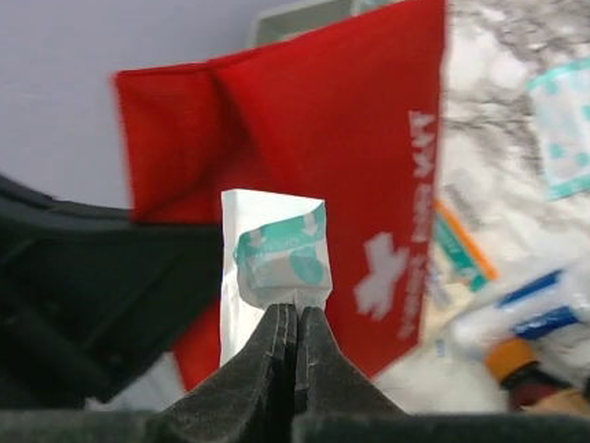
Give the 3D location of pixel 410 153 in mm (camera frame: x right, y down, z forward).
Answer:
(45, -27, 212)

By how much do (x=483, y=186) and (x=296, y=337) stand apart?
299mm

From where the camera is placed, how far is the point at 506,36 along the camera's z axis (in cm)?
39.4

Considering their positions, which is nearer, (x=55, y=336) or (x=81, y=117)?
(x=55, y=336)

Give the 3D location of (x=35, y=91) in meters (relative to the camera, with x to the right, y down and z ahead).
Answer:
(-0.230, -0.114, 0.491)

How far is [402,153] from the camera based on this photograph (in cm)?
20.8

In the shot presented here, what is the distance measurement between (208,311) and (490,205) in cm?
23.5

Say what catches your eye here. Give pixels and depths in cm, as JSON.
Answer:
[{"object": "small white packet", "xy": [272, 267], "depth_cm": 14.6}]

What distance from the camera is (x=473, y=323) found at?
0.33 meters

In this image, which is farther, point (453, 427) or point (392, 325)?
point (392, 325)

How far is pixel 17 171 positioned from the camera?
0.51 m

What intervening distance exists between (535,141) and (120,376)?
300 millimetres

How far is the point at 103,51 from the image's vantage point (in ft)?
1.68

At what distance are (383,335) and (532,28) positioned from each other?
26.9 cm

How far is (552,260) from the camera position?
0.33 meters

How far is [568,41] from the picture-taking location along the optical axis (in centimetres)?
36.0

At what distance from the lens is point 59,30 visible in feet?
1.59

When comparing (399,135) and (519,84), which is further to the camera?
(519,84)
